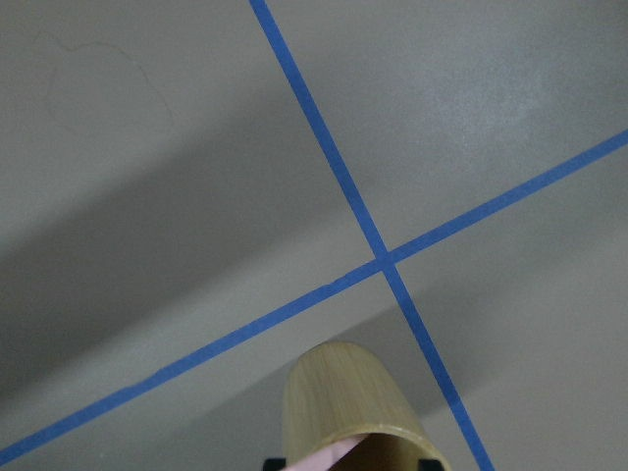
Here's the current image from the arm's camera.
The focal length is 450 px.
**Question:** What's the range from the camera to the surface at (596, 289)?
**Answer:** About 0.339 meters.

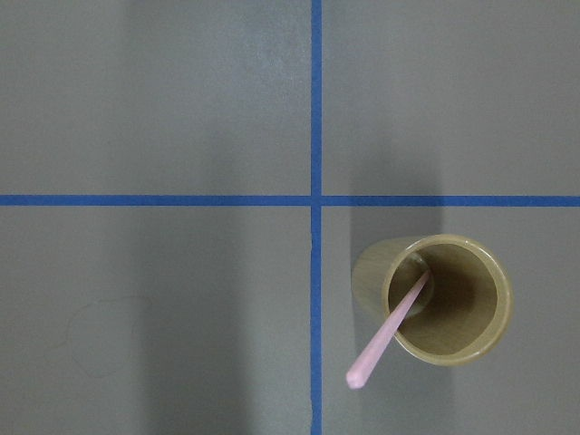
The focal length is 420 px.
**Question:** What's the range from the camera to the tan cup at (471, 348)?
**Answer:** About 0.258 meters.

